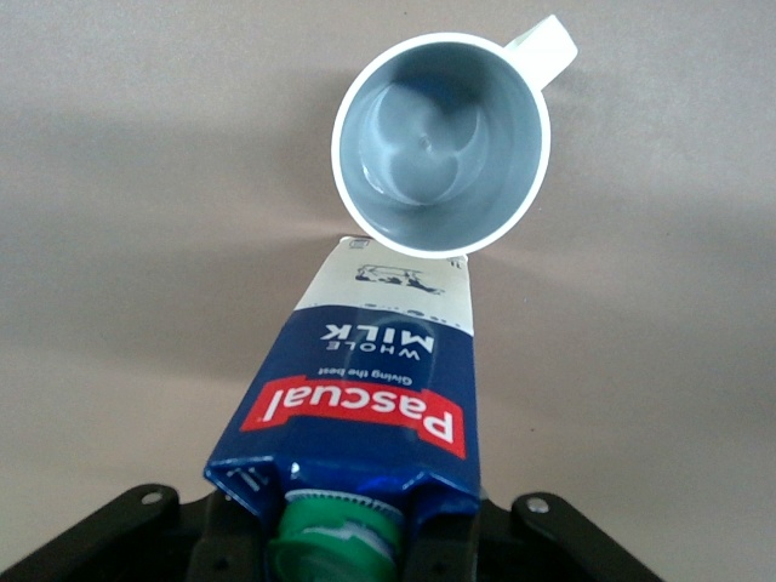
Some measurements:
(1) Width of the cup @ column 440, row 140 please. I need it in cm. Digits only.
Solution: 7.5
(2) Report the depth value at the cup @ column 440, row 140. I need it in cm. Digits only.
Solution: 25.7
